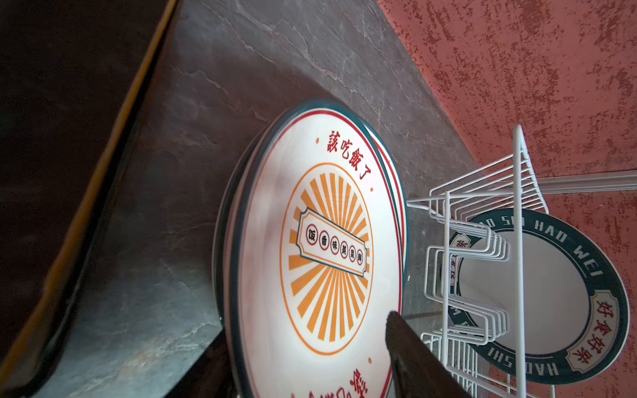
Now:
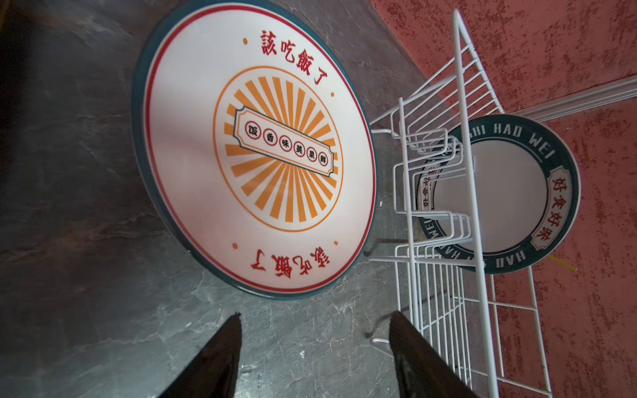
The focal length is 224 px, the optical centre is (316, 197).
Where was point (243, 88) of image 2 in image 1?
[308, 188]
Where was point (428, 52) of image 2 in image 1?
[466, 115]
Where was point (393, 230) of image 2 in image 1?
[417, 303]
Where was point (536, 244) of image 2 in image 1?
[572, 363]
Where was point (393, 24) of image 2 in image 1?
[437, 87]
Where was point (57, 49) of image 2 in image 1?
[154, 170]
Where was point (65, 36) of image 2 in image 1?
[162, 156]
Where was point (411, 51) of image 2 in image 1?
[450, 112]
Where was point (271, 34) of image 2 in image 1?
[337, 133]
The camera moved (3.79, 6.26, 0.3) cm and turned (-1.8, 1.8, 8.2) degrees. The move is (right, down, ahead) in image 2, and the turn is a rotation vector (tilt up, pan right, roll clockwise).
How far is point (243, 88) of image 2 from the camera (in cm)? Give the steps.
Same point in image 1: (308, 188)
Lens distortion: small, but non-square pixels can throw off triangulation
Depth by eye ≈ 16.0 cm
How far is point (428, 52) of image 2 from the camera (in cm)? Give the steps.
Same point in image 1: (466, 115)
Lens distortion: small, but non-square pixels can throw off triangulation
Depth by eye ≈ 44.5 cm
